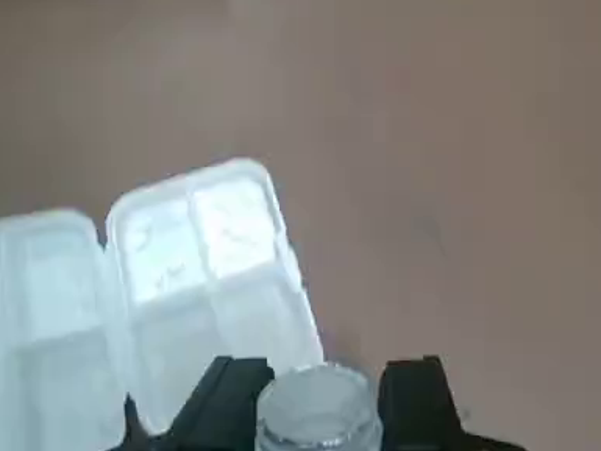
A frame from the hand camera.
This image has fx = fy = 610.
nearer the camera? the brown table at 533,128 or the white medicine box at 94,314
white medicine box
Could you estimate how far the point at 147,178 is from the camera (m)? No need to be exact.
0.30
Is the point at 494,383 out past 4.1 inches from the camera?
yes
